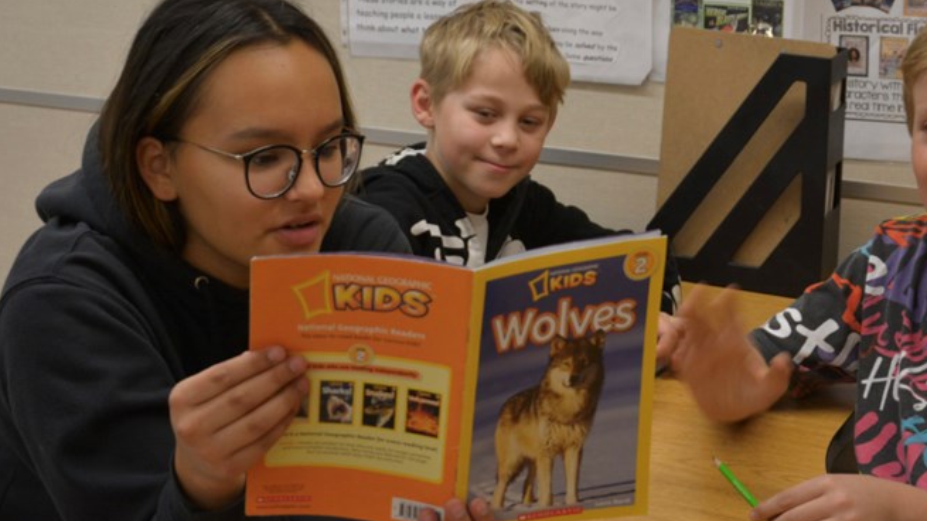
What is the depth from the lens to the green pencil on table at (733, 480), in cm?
140.7
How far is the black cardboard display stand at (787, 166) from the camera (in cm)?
210.0
